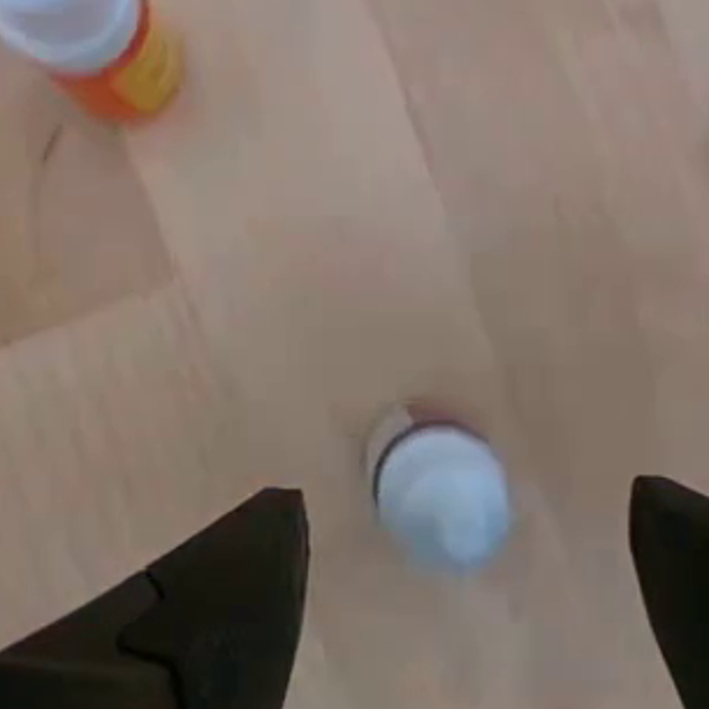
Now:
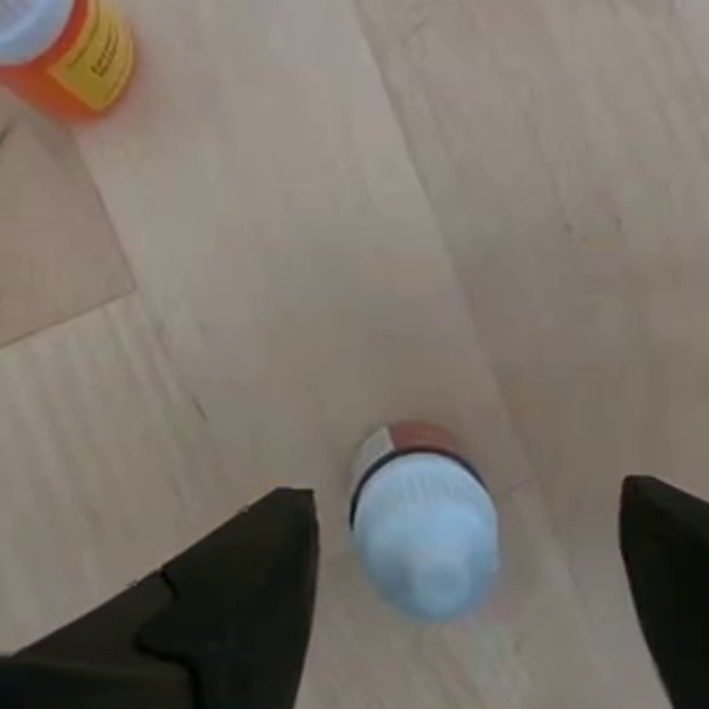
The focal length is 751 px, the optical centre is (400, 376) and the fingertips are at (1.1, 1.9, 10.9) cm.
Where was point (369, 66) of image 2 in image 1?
[389, 77]
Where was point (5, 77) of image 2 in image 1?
[74, 87]
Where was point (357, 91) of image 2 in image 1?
[379, 100]
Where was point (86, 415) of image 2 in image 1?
[126, 392]
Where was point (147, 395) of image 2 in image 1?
[181, 374]
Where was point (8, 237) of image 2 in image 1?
[58, 227]
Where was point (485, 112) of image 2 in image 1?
[494, 122]
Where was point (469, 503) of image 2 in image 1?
[483, 472]
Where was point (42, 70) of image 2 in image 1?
[108, 81]
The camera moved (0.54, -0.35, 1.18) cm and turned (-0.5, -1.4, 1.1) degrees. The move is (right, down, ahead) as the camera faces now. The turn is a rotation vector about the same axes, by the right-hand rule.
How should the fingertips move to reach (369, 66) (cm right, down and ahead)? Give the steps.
Match in image 1: (389, 77)
Lens distortion: small
With the camera's turn undone = (389, 77) rotated by (0.5, 1.4, -1.1) degrees = (402, 70)
Parallax in x = 402 − 369 = 33 px
Pixels from centre = 402 − 400 = 2 px
Depth = (focal length × move right − pixels from centre × move ahead) ÷ parallax = (751 × 0.54 − 2 × 1.18) ÷ 33 = (405.54 − 2.36) ÷ 33 = 403.18 ÷ 33 = 12.2 cm
Right of the camera = (x − centre x) × depth ÷ focal length = (369 − 400) × 12.2 ÷ 751 = -0.5 cm
Down from the camera = (y − centre y) × depth ÷ focal length = (66 − 376) × 12.2 ÷ 751 = -5.0 cm
Offset = (right, down, depth) − fingertips = (-0.5, -5.0, 12.2) − (1.1, 1.9, 10.9) = (-1.6, -6.9, 1.3) cm
Between the fingers? no
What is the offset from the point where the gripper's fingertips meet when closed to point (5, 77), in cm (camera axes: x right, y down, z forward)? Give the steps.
Match in image 1: (74, 87)
Lens distortion: small
With the camera's turn undone = (74, 87) rotated by (0.5, 1.4, -1.1) degrees = (89, 89)
Parallax in x = 89 − 5 = 84 px
Pixels from centre = 89 − 400 = -311 px
Depth = (focal length × move right − pixels from centre × move ahead) ÷ parallax = (751 × 0.54 − (-311) × 1.18) ÷ 84 = (405.54 − (-366.98)) ÷ 84 = 772.52 ÷ 84 = 9.2 cm
Right of the camera = (x − centre x) × depth ÷ focal length = (5 − 400) × 9.2 ÷ 751 = -4.8 cm
Down from the camera = (y − centre y) × depth ÷ focal length = (77 − 376) × 9.2 ÷ 751 = -3.7 cm
Offset = (right, down, depth) − fingertips = (-4.8, -3.7, 9.2) − (1.1, 1.9, 10.9) = (-5.9, -5.6, -1.7) cm
Between the fingers? no
